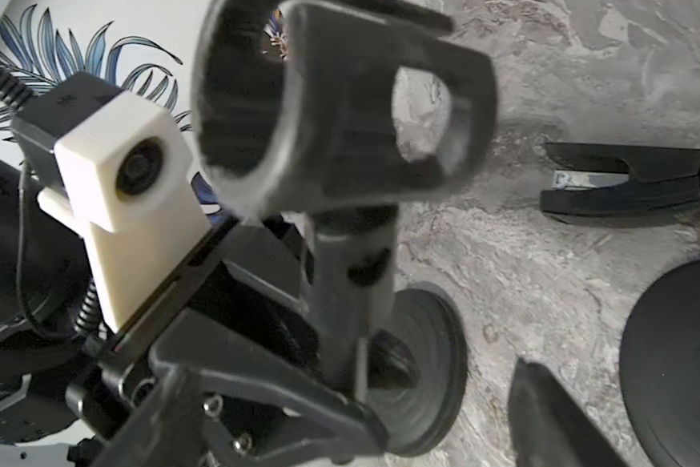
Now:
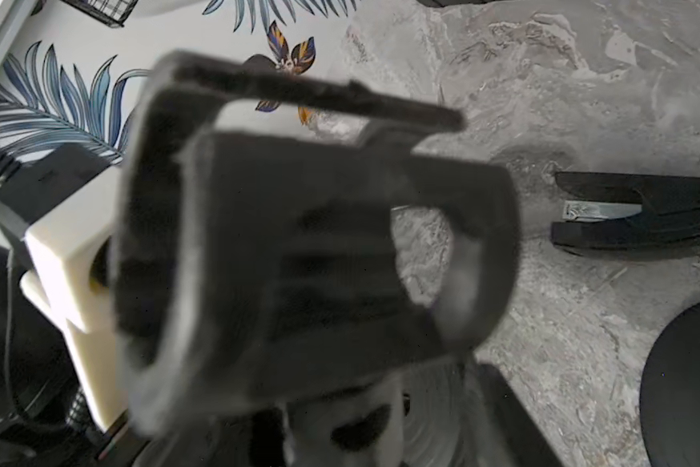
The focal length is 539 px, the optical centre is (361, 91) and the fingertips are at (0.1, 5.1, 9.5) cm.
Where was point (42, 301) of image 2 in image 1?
[63, 210]
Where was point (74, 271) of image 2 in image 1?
[105, 175]
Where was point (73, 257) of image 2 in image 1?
[104, 162]
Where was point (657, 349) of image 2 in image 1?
[637, 310]
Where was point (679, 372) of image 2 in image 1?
[658, 330]
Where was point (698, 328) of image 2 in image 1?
[677, 290]
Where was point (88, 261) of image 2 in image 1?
[117, 165]
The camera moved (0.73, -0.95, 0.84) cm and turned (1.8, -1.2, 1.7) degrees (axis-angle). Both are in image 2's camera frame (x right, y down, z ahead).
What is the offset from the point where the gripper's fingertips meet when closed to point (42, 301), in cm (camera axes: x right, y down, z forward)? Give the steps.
Same point in image 1: (63, 210)
Lens distortion: small, but non-square pixels can throw off triangulation
Estimated depth ≈ 17.3 cm
Right of the camera ≈ -10.2 cm
Down from the camera ≈ 6.3 cm
From the fingertips = (right, down, depth) − fingertips = (-10.2, 6.3, 17.3) − (0.1, 5.1, 9.5) = (-10.3, 1.2, 7.8) cm
Between the fingers? no
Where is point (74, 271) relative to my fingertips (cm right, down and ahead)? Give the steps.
Same point in image 1: (105, 175)
Lens distortion: small, but non-square pixels can throw off triangulation
Estimated depth ≈ 15.0 cm
Right of the camera ≈ -8.0 cm
Down from the camera ≈ 4.7 cm
From the fingertips = (right, down, depth) − fingertips = (-8.0, 4.7, 15.0) − (0.1, 5.1, 9.5) = (-8.1, -0.4, 5.5) cm
Between the fingers? no
